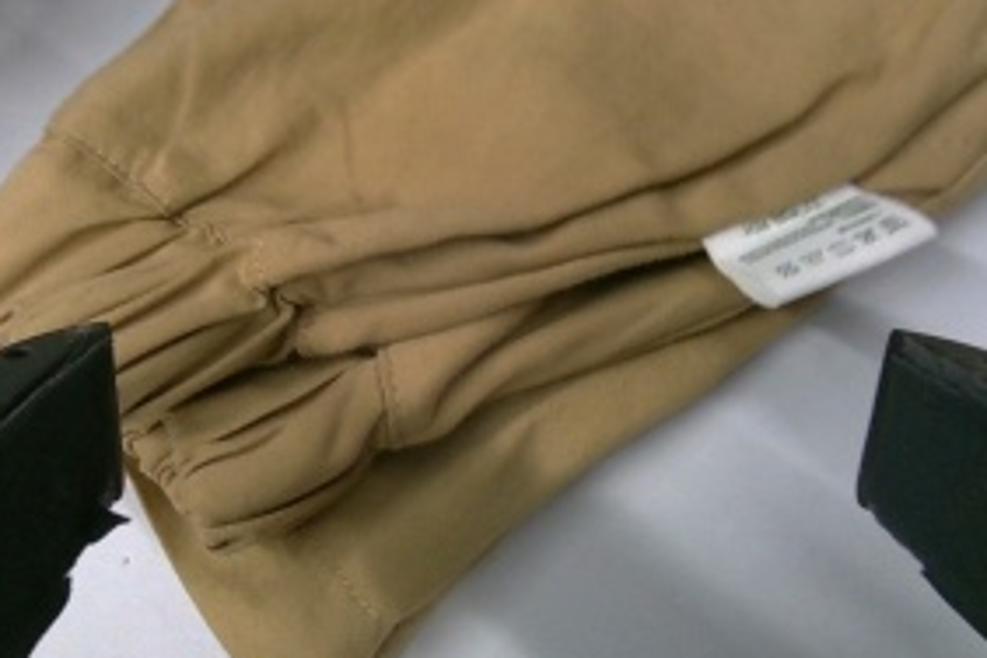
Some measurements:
The longest side of the white care label located at column 785, row 253 is approximately 2.7 centimetres.
The distance between the lens and the tan garment located at column 491, row 75 is 14.0 centimetres.
